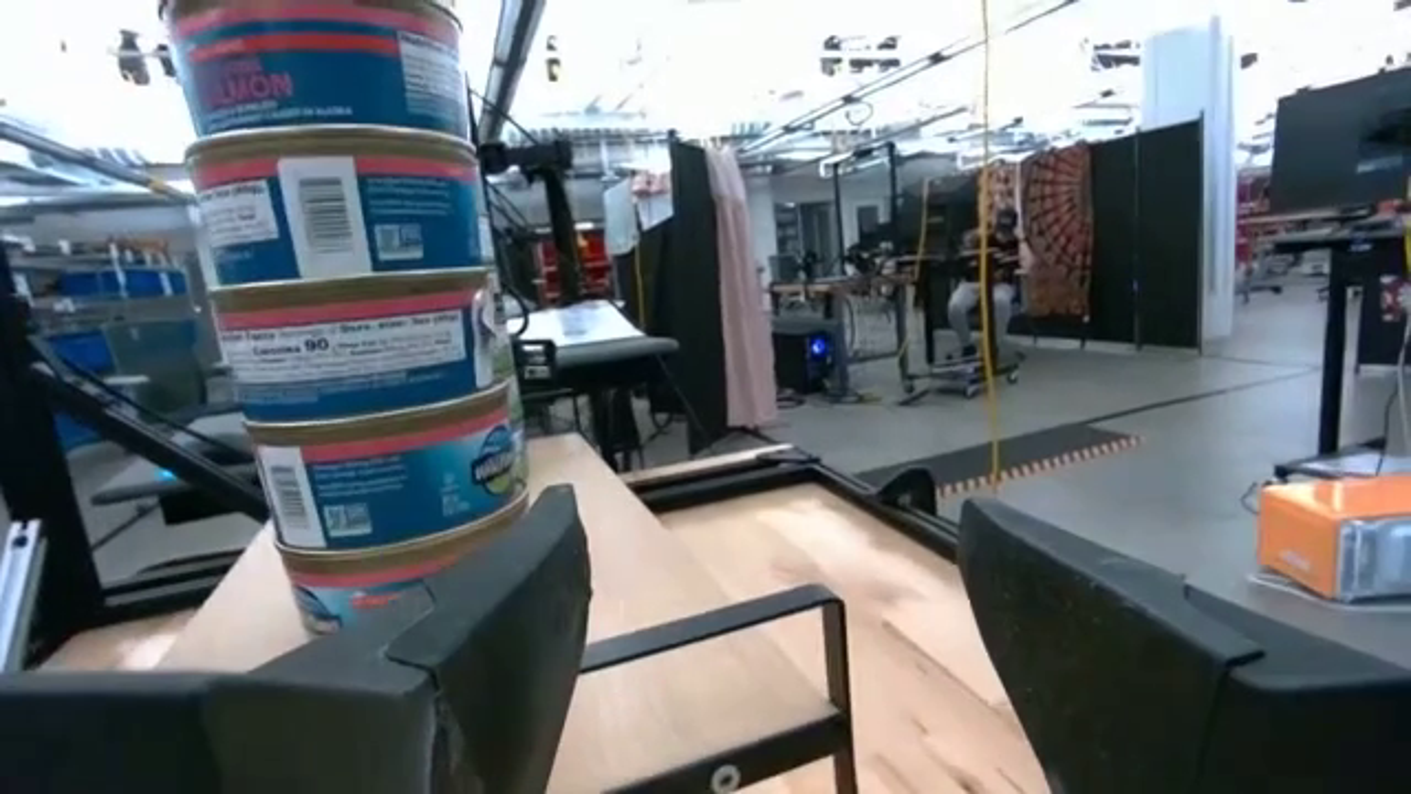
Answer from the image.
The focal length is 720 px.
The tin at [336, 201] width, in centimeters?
4.1

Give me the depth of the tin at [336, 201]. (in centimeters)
20.0

